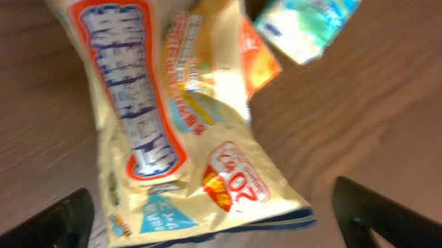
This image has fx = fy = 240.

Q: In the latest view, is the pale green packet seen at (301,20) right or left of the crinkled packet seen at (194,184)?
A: Right
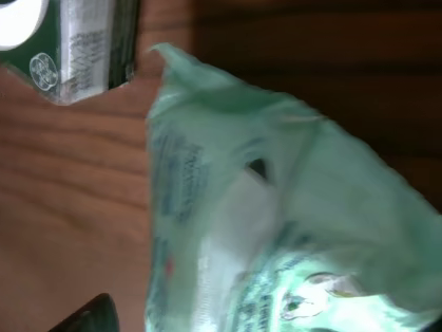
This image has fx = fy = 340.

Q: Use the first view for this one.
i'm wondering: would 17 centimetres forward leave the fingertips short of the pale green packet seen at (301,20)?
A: No
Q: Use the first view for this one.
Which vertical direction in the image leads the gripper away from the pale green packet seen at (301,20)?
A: Down
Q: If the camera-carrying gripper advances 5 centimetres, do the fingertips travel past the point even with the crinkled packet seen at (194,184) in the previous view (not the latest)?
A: Yes
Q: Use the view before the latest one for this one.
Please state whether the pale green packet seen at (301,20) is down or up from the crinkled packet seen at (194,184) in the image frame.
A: Up
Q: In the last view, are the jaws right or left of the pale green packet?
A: Left
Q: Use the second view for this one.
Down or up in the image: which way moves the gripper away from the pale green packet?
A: Down
